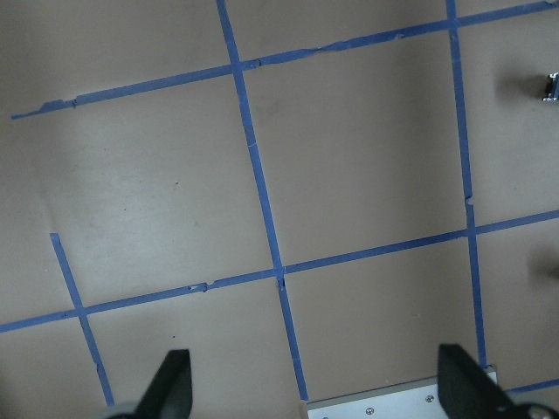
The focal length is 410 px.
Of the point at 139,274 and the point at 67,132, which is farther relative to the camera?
the point at 139,274

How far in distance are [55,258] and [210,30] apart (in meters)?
0.32

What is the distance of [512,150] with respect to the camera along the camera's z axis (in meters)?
0.48

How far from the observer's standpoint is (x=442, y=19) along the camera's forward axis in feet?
1.44

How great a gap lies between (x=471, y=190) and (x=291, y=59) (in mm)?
261

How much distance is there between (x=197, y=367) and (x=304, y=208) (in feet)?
0.82

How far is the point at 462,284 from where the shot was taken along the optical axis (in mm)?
514

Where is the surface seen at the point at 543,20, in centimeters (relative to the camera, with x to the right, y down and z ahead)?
(28.9, -20.8, 44.3)

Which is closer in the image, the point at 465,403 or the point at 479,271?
the point at 465,403

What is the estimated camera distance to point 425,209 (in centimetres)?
48.8

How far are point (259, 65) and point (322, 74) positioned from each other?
69 mm

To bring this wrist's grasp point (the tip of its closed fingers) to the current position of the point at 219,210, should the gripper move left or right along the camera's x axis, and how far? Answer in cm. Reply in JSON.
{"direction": "left", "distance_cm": 8.4}

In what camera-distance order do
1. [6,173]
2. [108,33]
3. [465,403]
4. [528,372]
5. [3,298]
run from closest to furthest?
[465,403], [108,33], [6,173], [3,298], [528,372]

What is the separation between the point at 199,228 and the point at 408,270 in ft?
0.86

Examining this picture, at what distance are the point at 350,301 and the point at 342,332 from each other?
4.3cm

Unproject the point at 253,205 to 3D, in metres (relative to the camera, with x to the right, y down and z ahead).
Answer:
(-0.032, -0.005, 0.477)

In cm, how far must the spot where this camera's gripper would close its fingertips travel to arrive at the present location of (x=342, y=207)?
33.4

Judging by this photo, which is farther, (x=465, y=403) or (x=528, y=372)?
(x=528, y=372)

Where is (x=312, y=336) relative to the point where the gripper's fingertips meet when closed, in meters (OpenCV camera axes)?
(0.028, 0.106, 0.362)

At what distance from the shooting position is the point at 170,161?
0.46 meters

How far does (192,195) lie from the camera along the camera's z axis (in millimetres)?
471

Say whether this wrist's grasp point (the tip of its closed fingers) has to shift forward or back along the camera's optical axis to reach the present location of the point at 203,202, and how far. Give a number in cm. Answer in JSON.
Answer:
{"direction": "forward", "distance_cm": 31.3}

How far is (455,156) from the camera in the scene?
475 millimetres

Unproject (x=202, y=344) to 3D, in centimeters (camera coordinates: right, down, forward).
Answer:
(-10.1, 17.2, 51.7)

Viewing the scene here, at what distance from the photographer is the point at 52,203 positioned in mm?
465

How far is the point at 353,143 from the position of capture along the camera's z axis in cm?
46.6

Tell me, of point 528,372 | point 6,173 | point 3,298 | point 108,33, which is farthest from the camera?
point 528,372
